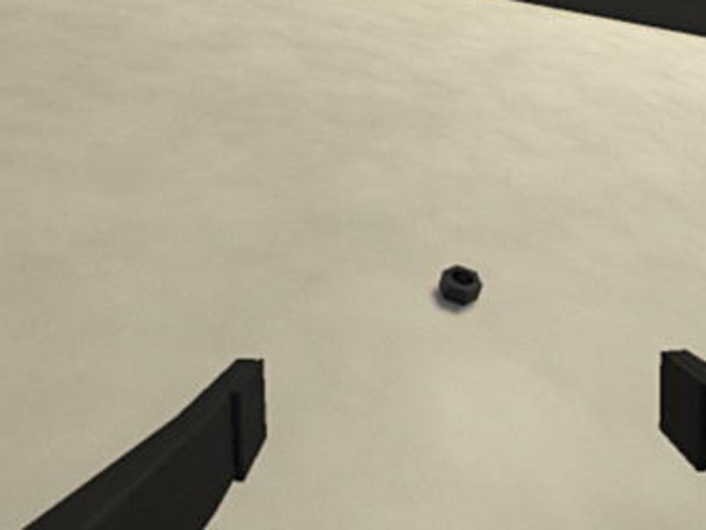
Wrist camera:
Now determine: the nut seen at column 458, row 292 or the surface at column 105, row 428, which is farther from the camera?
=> The nut seen at column 458, row 292, it's more distant.
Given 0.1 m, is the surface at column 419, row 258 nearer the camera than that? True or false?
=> false
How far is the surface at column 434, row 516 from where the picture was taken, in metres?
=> Close to 0.169 m.
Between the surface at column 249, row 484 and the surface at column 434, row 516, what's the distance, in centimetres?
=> It comes to 5.3 cm.
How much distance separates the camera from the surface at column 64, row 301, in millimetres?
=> Roughly 216 mm from the viewpoint.
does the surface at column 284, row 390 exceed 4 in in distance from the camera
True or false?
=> true
